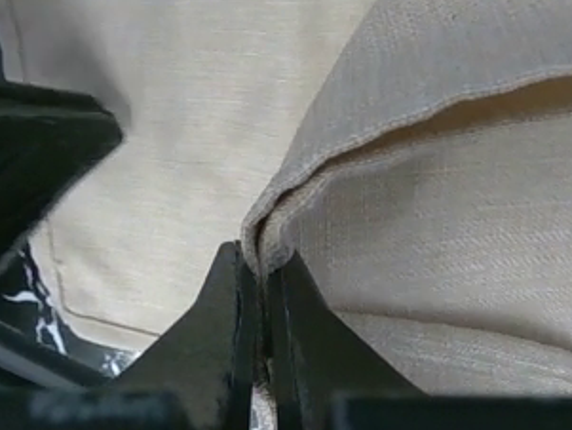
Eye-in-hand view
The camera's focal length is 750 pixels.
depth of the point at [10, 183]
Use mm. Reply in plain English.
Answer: The point at [10, 183] has a depth from the camera of 243mm.
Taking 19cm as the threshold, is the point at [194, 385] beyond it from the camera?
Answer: Nope.
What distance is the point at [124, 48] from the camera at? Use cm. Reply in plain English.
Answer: The point at [124, 48] sits 26.7cm from the camera.
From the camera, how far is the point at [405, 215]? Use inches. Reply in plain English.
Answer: The estimated depth of the point at [405, 215] from the camera is 7.4in.
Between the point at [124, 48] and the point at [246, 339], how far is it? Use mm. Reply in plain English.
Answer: Going straight from the point at [246, 339] to the point at [124, 48] covers 193mm.
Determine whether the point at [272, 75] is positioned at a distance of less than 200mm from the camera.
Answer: Nope.
